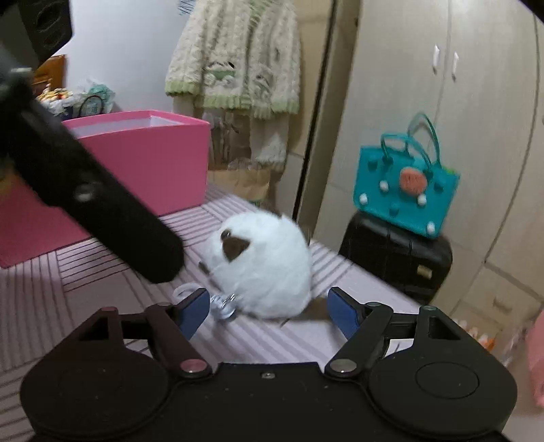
### Quick one: depth of the pink box seen at [153, 163], in centimeters? A rough figure will do. Return JSON.
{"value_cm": 25}

### Let me know the depth of the cream cardigan seen at [234, 60]. Use centimeters. A rough figure will do. Return JSON.
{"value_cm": 79}

### Estimate the camera's range to the plush seen at [261, 262]. Use centimeters. A rough figure will do. Return JSON.
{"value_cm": 16}

### How far is pixel [65, 158] from where the picture was taken, in centimeters? A rough figure will do. Return JSON.
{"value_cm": 4}

### How much distance separates the camera from pixel [308, 191], in centimeters? A rough figure will do. Return JSON.
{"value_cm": 127}

### If I'm looking through this camera, how far away is pixel [350, 311], in centimeters? A rough figure will do. Return JSON.
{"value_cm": 10}

### How much deeper does pixel [269, 197] sit in the image than pixel [446, 265], in centimeters? A rough figure will do. Return JSON.
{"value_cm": 82}

### Taking 130 cm as the threshold, is pixel [361, 122] beyond it from the camera? Return JSON.
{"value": false}

